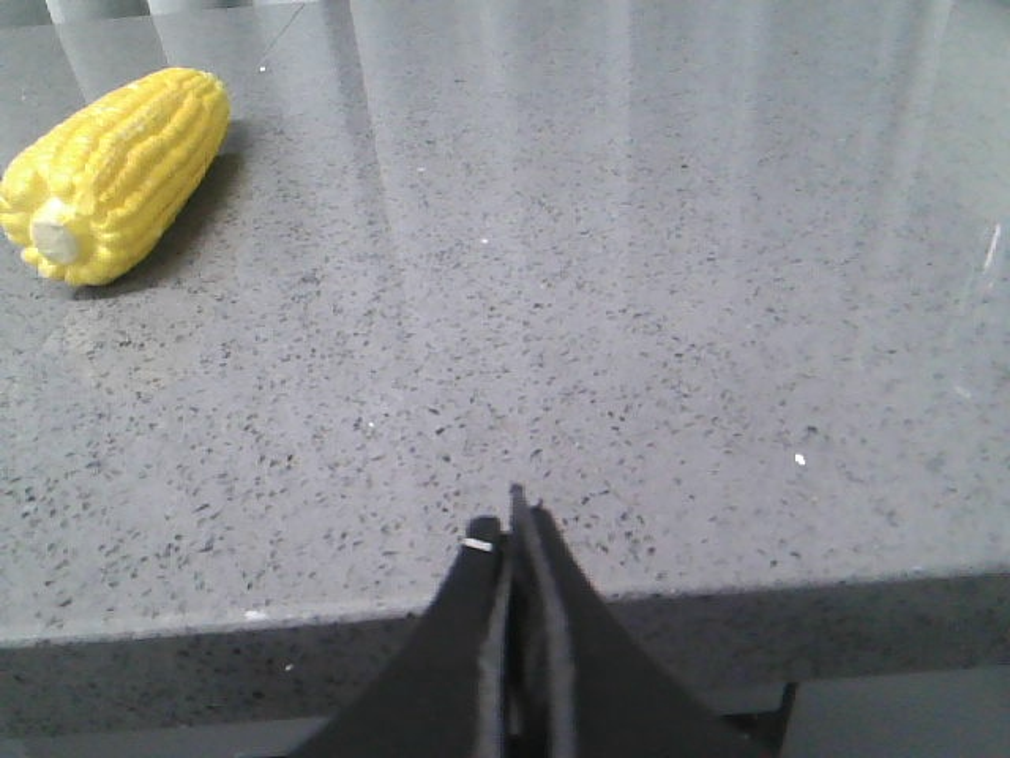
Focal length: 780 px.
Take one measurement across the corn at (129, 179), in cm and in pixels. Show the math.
Physical span ~ 5.6 cm
Edges: (80, 111), (164, 229)
Apparent span = sqrt((164 - 80)**2 + (229 - 111)**2) = 145 px
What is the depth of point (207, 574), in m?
0.177
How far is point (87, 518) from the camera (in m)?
0.194
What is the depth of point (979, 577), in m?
0.164
